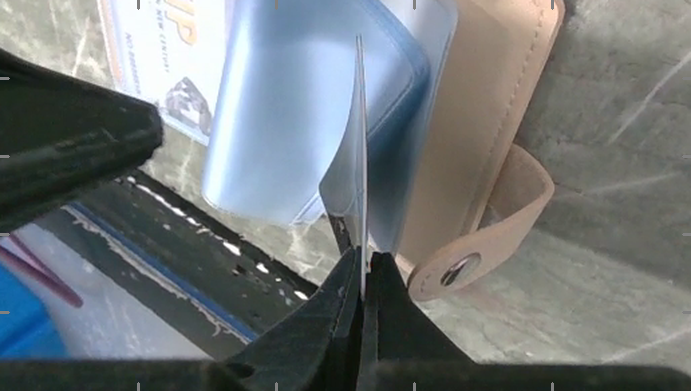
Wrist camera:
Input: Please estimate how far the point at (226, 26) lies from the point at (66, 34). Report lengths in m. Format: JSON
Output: {"estimate_m": 0.125}
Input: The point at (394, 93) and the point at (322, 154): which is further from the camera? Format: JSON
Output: {"estimate": "point at (322, 154)"}
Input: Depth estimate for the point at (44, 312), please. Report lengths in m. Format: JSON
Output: {"estimate_m": 0.582}
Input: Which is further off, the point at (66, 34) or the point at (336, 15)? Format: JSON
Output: {"estimate": "point at (66, 34)"}
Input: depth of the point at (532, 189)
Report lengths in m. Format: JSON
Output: {"estimate_m": 0.143}
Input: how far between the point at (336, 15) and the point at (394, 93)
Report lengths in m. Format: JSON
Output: {"estimate_m": 0.024}
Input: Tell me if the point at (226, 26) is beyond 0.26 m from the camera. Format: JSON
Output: {"estimate": false}
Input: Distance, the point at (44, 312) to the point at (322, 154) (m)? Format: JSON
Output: {"estimate_m": 0.505}
